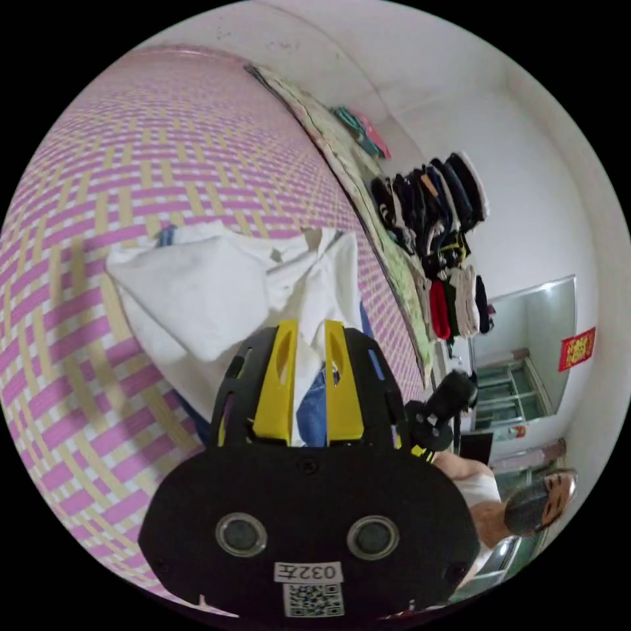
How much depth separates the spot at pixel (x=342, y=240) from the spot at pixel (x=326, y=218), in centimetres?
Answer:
around 9.1cm
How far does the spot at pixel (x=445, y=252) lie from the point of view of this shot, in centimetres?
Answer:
around 103.1cm
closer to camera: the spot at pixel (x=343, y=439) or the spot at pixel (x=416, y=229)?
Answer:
the spot at pixel (x=343, y=439)
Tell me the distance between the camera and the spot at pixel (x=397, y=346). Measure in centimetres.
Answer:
around 54.6cm
